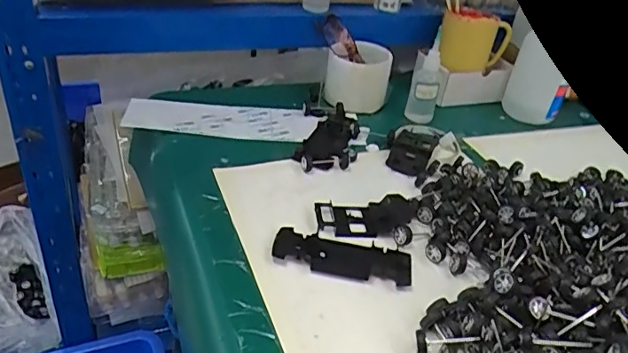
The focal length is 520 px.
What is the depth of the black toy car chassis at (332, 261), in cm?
47.3
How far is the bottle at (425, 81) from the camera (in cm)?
70.0
